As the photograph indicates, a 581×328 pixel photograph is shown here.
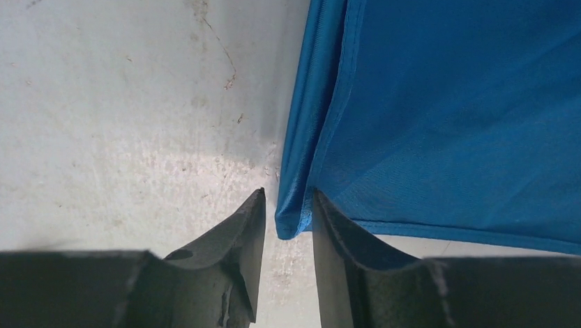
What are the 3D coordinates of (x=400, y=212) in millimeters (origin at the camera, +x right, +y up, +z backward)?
(70, -30, -190)

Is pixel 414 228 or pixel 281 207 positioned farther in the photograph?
pixel 414 228

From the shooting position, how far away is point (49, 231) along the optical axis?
0.564 feet

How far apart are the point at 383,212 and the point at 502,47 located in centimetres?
10.7

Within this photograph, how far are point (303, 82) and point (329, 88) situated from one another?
0.013 metres

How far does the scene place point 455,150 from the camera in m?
0.173

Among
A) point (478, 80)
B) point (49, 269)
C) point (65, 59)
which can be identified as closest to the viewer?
point (49, 269)

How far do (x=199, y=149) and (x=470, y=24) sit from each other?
145 millimetres

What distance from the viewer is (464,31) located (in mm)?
141

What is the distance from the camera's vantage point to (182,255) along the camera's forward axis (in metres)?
0.074

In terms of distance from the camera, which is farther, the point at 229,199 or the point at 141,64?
the point at 229,199

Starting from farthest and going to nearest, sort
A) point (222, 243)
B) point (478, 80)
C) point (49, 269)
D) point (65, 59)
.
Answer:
point (478, 80)
point (65, 59)
point (222, 243)
point (49, 269)

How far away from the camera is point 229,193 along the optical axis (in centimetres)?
17.2

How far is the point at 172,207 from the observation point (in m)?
0.173

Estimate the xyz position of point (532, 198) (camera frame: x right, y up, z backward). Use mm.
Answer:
(162, -23, -198)

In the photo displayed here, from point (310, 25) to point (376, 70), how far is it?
3.8cm

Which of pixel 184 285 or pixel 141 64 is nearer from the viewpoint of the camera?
pixel 184 285

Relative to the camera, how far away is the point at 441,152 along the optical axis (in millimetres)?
172

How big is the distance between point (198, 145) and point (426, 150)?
0.126m

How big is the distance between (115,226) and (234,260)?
0.137 m

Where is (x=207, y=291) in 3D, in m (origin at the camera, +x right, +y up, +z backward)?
(-0.014, -0.021, -0.049)

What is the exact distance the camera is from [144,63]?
134 millimetres

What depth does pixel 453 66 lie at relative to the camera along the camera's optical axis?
14.7 cm
